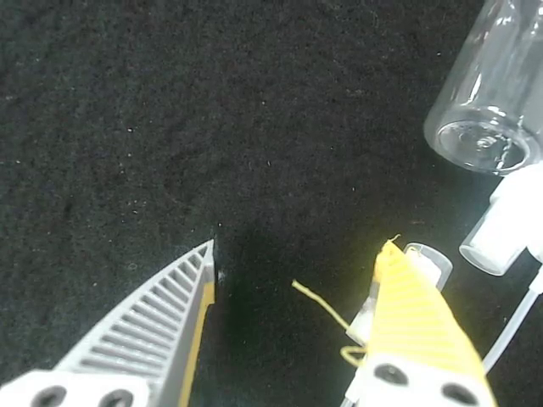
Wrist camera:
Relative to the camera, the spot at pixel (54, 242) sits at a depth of 139 millimeters.
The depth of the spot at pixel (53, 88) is 148 millimeters.
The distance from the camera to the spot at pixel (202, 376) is 136 millimeters.
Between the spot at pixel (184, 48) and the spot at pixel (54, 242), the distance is 89 millimeters.
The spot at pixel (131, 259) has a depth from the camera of 140 millimeters.
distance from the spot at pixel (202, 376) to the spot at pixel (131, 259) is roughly 48 millimeters
